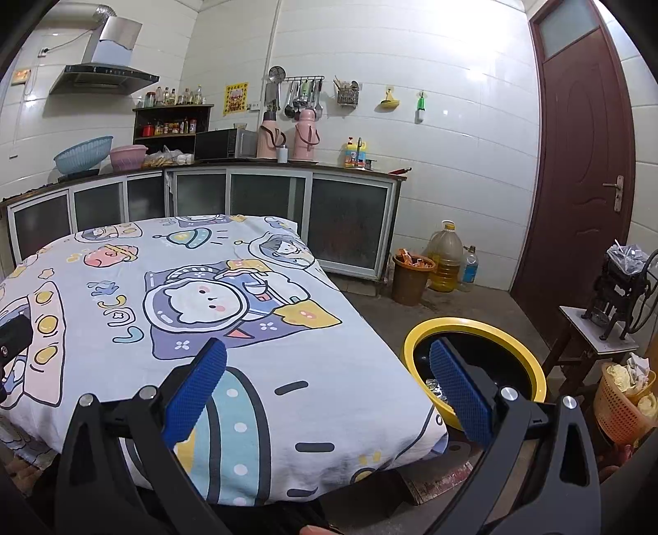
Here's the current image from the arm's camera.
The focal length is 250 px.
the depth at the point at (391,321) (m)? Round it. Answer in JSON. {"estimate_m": 1.35}
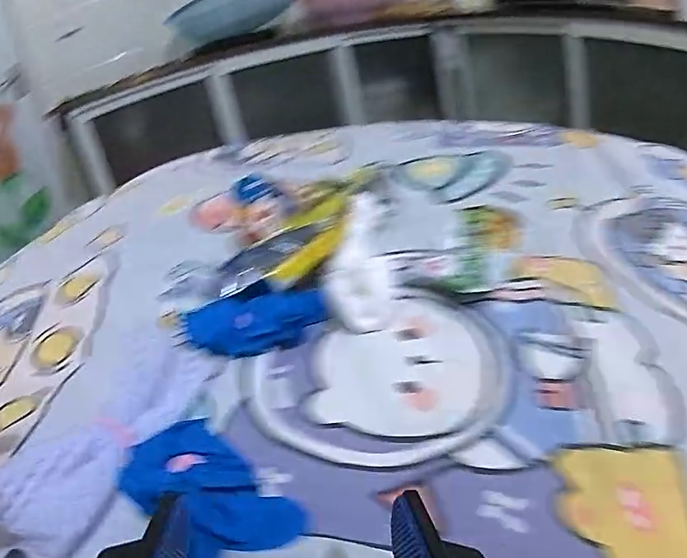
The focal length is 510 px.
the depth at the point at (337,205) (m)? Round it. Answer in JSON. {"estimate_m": 0.38}
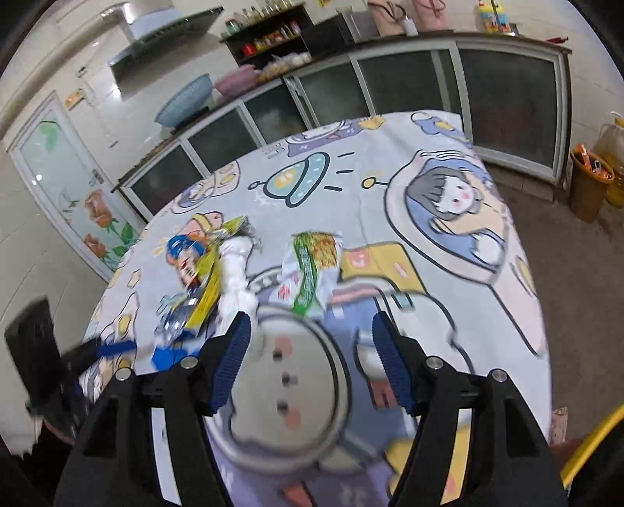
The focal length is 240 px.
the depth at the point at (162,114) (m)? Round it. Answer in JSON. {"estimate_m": 1.23}
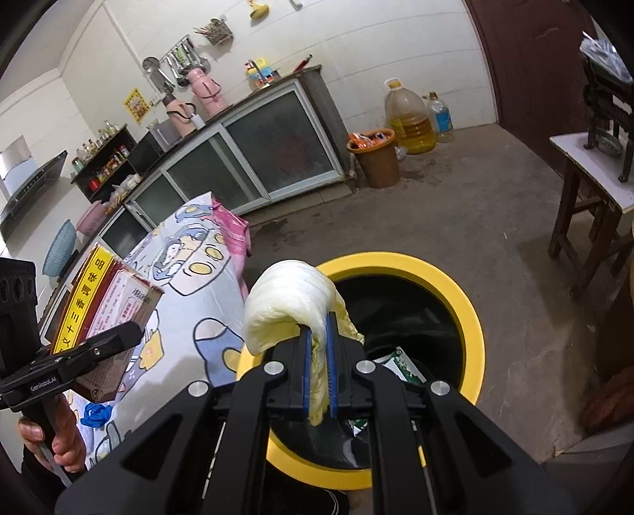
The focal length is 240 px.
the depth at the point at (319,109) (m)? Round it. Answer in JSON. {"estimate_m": 1.02}
